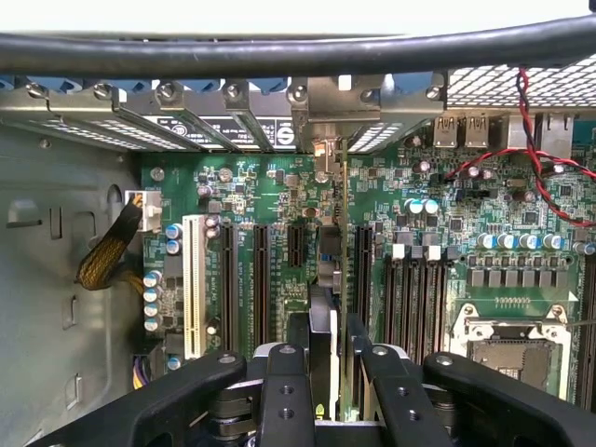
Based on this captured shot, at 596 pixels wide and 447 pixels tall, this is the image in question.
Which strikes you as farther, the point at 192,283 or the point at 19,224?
the point at 192,283

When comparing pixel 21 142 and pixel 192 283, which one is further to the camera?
pixel 192 283

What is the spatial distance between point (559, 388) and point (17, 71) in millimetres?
304

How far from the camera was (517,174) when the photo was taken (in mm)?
221

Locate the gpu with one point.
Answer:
(323, 321)

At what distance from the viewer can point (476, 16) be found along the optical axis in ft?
0.22

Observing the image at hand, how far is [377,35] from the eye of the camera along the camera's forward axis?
0.07 m

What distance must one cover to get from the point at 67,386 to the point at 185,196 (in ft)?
0.38

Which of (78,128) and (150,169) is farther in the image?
(150,169)

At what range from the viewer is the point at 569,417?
7.5 centimetres

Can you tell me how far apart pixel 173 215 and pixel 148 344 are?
0.08 metres

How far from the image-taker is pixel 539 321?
0.728 feet

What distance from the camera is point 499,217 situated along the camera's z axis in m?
0.22

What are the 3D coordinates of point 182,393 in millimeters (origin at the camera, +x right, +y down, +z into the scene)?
(-27, 39, 87)

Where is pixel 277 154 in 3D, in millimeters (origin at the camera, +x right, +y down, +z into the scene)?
(-12, -45, 222)

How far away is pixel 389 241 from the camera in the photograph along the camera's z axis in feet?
0.74

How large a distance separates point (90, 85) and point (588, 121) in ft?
0.82

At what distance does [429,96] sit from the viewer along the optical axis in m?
0.11
